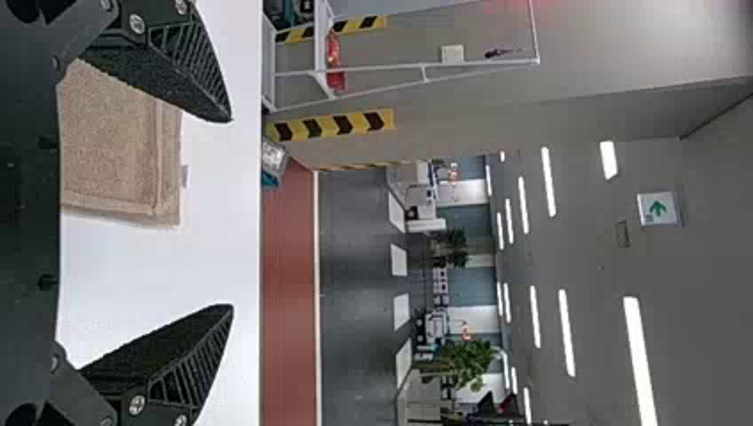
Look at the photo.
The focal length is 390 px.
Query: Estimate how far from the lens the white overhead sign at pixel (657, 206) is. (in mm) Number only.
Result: 2711
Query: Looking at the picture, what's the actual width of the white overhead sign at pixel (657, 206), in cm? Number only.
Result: 23.2
